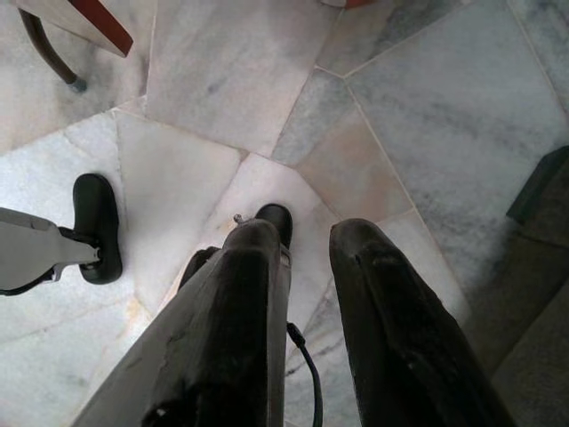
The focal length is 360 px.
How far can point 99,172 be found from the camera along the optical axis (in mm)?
642

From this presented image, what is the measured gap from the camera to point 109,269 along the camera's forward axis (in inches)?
24.75

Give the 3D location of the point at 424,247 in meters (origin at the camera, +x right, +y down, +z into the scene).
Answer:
(0.254, 0.066, 0.645)

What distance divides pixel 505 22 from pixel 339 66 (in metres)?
0.289

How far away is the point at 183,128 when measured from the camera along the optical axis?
629 millimetres

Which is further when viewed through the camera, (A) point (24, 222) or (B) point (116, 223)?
(B) point (116, 223)

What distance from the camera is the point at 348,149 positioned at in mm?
628

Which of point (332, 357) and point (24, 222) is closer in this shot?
point (24, 222)

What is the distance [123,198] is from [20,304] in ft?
0.957

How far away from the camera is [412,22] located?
1.968 ft

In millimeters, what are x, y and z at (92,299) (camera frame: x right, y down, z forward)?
(-364, 166, 671)

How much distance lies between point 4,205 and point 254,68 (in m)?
0.523

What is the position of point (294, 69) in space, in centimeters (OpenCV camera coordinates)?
(1.8, -24.5, 61.4)

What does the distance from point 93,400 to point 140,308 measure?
1.949 feet

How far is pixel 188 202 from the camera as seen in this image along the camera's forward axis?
644mm

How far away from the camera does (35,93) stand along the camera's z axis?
626mm

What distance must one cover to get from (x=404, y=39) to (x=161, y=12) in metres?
0.420

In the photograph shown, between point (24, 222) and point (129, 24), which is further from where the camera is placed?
point (129, 24)

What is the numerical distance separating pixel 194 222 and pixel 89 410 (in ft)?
1.760

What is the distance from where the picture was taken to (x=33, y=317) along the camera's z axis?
679mm

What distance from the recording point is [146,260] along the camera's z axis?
25.90 inches
